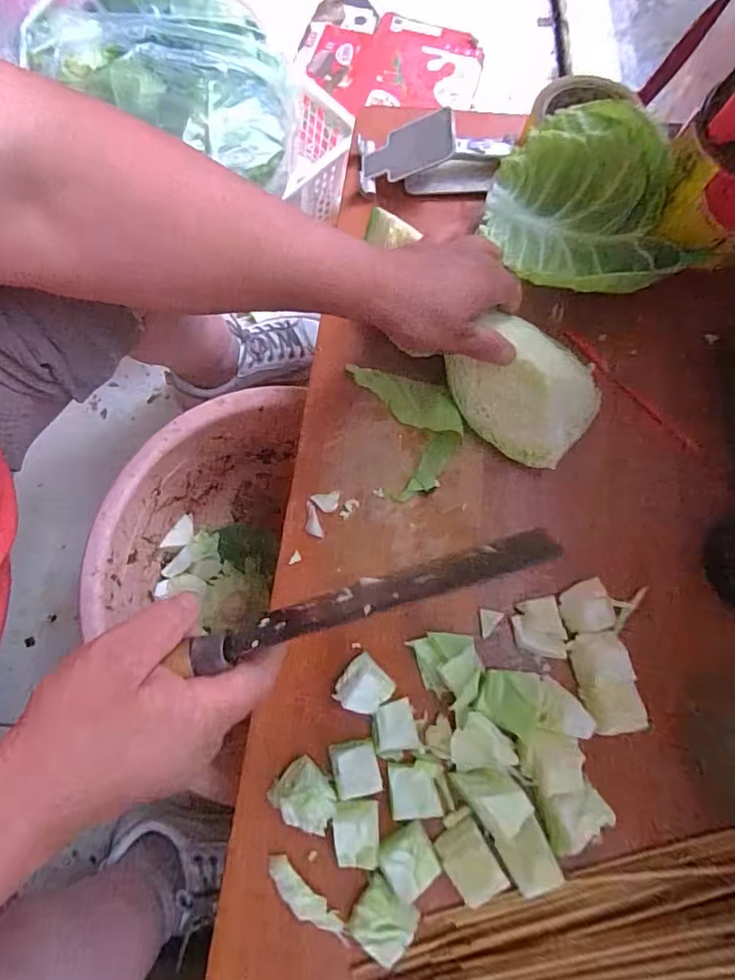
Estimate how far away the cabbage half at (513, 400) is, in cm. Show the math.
Endpoints: (447, 356), (565, 455)
Real span ≈ 12.2 cm
Span in the image = √((565 − 447)² + (455 − 356)²) = 154 px
Focal length ≈ 540 px
Depth = focal length × real span / span in the image = 540 × 12.2 / 154 = 42.8 cm
